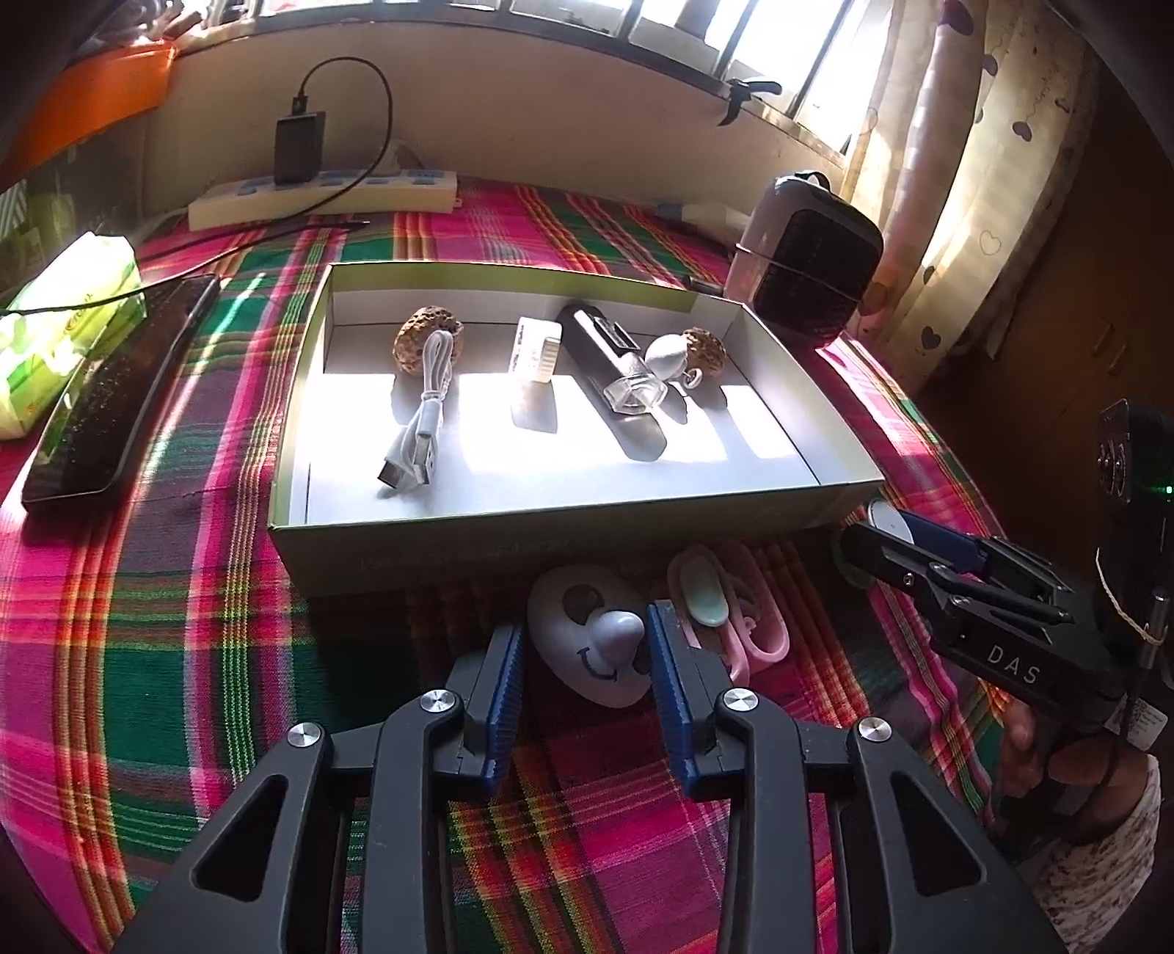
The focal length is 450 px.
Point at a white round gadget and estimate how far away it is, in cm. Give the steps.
Location: (580, 610)
Edges: (581, 565), (593, 701)
Size in pixels = √((593 - 581)² + (701 - 565)²) = 137 px
Actual size ≈ 3.8 cm
Distance = focal length × actual size / size in pixels = 450 × 3.8 / 137 = 12.5 cm
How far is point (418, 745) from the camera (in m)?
0.06
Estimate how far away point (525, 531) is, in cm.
11.8
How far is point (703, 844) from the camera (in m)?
0.10
